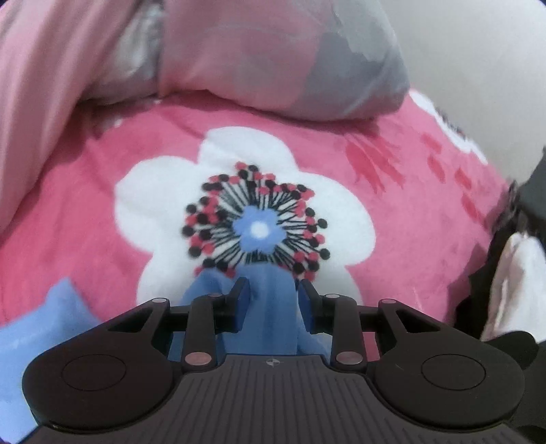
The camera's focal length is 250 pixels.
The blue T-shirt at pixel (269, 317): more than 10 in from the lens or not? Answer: no
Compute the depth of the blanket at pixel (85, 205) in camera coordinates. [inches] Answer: 7.1 in
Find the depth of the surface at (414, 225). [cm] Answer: 27.3 cm
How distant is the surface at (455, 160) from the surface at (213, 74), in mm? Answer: 440 mm
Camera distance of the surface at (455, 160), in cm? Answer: 38.1 cm
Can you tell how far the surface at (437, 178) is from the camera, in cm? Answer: 33.7 cm
